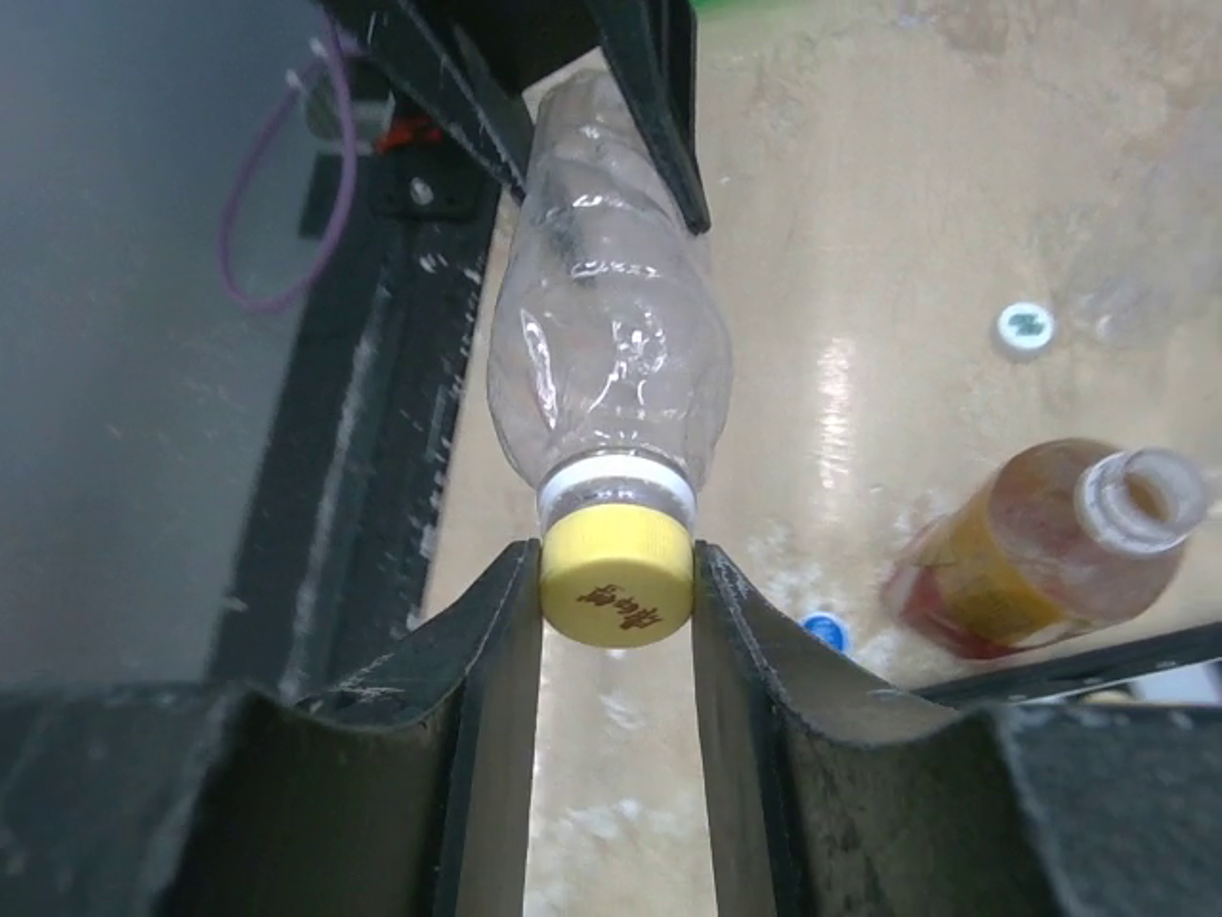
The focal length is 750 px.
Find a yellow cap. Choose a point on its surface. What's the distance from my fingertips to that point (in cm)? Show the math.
Where the fingertips would meet: pixel (618, 560), depth ≈ 14.9 cm
Yellow cap: pixel (617, 577), depth ≈ 13.1 cm
Ahead = object depth − fingertip depth = 13.1 − 14.9 = -1.8 cm
Right of the fingertips ≈ 0.0 cm
Down from the fingertips ≈ 0.1 cm
Distance = √(ahead² + right² + down²) = √((-1.8)² + 0.0² + 0.1²) = 1.8 cm
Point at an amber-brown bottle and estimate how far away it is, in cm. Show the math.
Location: (1062, 549)
Edges: (992, 477), (1111, 624)
Apparent size = √((1111 − 992)² + (624 − 477)²) = 189 px
Physical size ≈ 5.9 cm
Depth = focal length × physical size ÷ apparent size = 750 × 5.9 ÷ 189 = 23.4 cm
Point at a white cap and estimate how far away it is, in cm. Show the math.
Location: (1024, 329)
Edges: (993, 330), (1054, 330)
Apparent size = 1054 − 993 = 61 px
Physical size ≈ 3.2 cm
Depth = focal length × physical size ÷ apparent size = 750 × 3.2 ÷ 61 = 39.3 cm
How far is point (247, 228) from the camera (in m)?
0.489
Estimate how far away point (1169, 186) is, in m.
0.327
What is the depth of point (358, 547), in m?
0.417
